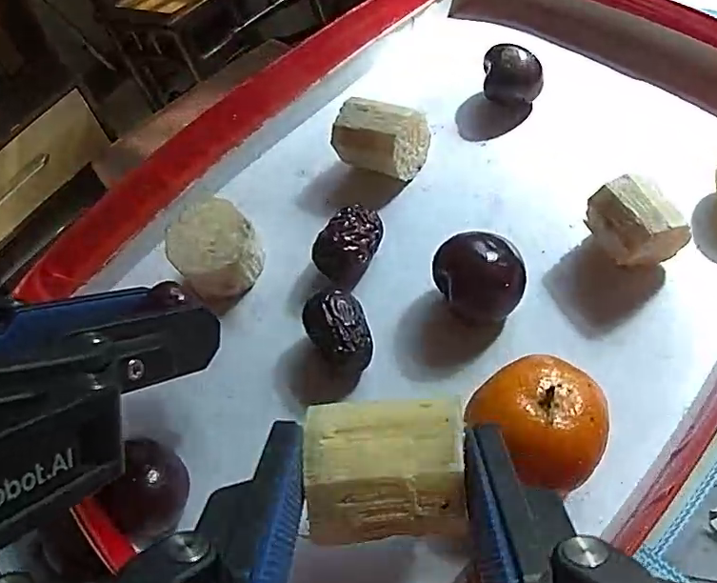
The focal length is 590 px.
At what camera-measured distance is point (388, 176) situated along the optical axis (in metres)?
0.22

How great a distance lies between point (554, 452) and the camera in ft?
0.41

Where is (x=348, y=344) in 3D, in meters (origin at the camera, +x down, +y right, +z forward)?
(0.015, -0.003, 0.166)

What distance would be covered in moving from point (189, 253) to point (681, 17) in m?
0.23

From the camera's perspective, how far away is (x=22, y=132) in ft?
4.44

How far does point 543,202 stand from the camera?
19.8 centimetres

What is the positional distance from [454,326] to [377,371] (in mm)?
28

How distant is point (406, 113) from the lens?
202mm

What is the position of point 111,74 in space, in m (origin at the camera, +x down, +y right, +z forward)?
(-0.719, -0.826, 1.739)

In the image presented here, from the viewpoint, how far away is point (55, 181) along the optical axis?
1.49m

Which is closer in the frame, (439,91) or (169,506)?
(169,506)

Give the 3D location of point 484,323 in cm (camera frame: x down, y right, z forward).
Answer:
(0.9, 3.7, 17.0)

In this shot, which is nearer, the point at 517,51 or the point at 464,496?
the point at 464,496

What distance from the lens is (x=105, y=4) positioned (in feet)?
4.18

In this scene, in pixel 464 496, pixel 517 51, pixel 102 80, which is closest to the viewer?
pixel 464 496

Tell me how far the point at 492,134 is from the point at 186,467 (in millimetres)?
166

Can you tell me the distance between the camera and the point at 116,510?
148mm

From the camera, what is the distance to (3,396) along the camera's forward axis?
8.6 centimetres

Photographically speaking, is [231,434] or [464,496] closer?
[464,496]

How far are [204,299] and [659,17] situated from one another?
9.14 inches

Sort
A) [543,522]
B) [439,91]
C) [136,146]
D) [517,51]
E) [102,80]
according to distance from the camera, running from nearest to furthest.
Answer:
1. [543,522]
2. [517,51]
3. [439,91]
4. [136,146]
5. [102,80]

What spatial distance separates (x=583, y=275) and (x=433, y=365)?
0.06 metres

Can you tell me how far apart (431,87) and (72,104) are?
148.8cm
